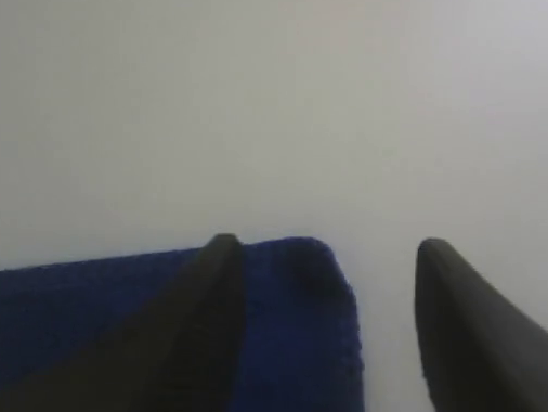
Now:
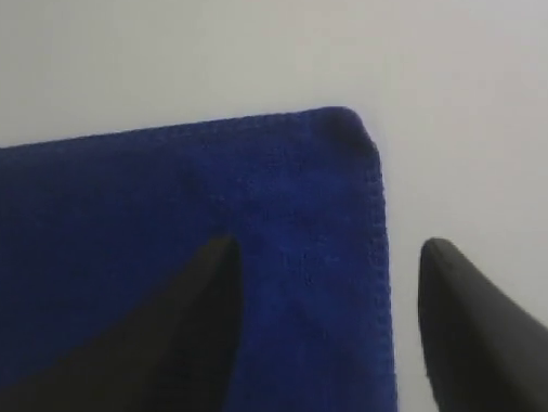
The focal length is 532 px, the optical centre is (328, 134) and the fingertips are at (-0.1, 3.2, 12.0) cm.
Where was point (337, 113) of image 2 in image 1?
[304, 245]
